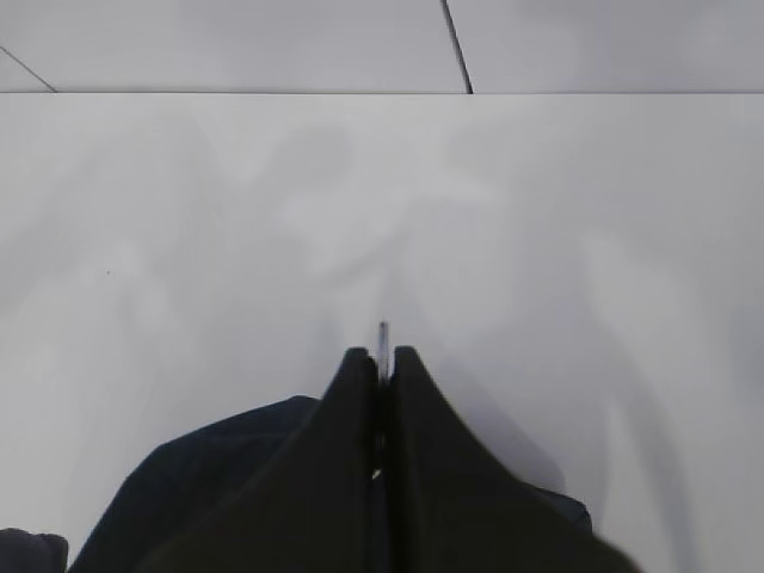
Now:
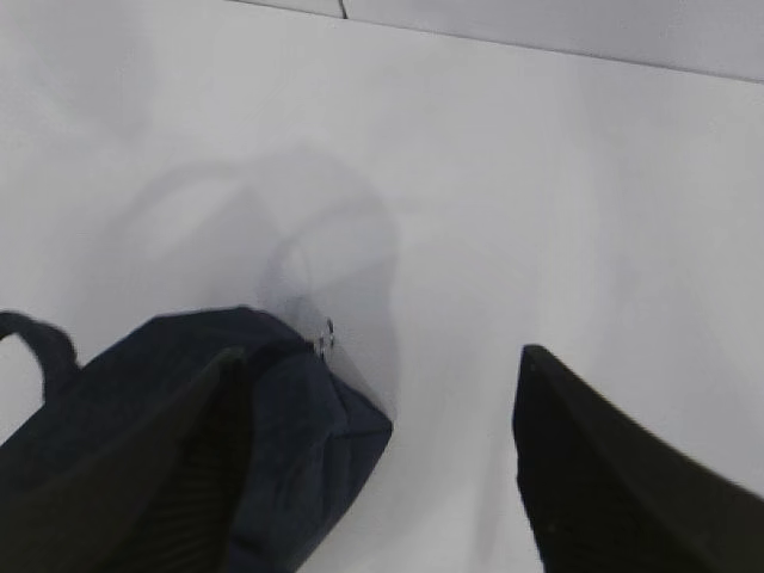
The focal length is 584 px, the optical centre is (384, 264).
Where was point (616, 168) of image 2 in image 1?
out of view
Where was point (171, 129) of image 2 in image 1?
[252, 244]
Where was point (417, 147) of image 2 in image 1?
[561, 228]
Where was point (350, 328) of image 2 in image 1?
hidden
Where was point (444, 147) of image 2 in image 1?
[601, 223]
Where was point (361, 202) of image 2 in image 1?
[491, 308]
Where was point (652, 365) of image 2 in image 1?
out of view
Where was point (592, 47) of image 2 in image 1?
out of view
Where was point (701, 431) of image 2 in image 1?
out of view
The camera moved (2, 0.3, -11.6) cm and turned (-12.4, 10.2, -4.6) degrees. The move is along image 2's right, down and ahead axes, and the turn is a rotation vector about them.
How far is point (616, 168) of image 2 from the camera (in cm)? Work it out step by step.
In image 1: out of view, so can't triangulate
Depth by eye ≈ 41.6 cm
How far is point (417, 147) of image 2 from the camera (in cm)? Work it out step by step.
In image 1: (561, 228)
Lens distortion: small
Without the rotation = (561, 228) rotated by (12.4, -10.2, 4.6) degrees = (463, 111)
Disparity in x = 463 − 417 = 46 px
Pixels from centre = 463 − 384 = 79 px
Depth = (focal length × move right − pixels from centre × move ahead) ÷ disparity = (584 × 2 − 79 × (-11.6)) ÷ 46 = (1168 − (-916.4)) ÷ 46 = 2084.4 ÷ 46 = 45.3 cm
